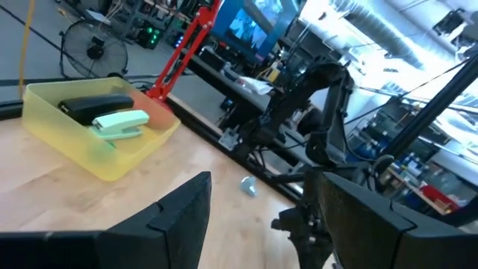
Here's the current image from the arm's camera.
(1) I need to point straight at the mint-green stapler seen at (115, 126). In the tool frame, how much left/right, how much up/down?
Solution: 25.6 centimetres to the left, 8.5 centimetres down
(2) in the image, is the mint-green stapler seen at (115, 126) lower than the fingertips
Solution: no
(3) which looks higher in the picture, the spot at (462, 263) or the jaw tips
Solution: the jaw tips
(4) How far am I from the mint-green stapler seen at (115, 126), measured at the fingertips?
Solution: 44.2 centimetres
